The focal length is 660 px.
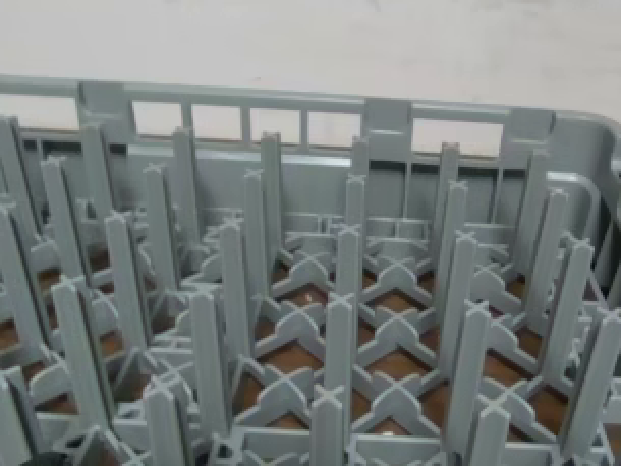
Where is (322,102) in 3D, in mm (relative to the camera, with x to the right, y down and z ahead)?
(9, -84, 431)

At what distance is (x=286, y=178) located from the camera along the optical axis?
0.448 metres

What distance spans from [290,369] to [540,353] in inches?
5.01

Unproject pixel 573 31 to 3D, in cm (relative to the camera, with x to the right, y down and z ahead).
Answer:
(22.0, -16.9, 53.6)

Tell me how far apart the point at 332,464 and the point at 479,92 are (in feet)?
1.407

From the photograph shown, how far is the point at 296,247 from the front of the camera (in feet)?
1.441

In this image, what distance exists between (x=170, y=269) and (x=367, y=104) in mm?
162

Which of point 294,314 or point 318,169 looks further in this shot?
point 318,169

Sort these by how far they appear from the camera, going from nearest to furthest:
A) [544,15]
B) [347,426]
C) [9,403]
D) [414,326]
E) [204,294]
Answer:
[9,403]
[204,294]
[347,426]
[414,326]
[544,15]

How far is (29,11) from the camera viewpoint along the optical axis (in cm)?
57.5

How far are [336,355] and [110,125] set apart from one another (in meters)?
0.262

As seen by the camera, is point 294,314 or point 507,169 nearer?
point 294,314

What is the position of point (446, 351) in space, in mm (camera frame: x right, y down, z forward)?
(69, 60, 328)

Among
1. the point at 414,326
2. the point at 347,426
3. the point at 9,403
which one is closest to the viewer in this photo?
the point at 9,403

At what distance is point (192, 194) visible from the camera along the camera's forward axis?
442mm

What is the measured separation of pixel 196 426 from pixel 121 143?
0.225m

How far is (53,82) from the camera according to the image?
1.476 ft

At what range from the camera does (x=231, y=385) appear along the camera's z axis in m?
0.319

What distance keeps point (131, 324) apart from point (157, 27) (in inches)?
12.56

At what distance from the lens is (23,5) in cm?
57.4

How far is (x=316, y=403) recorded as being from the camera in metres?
0.204

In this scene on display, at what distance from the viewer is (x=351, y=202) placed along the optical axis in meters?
0.427
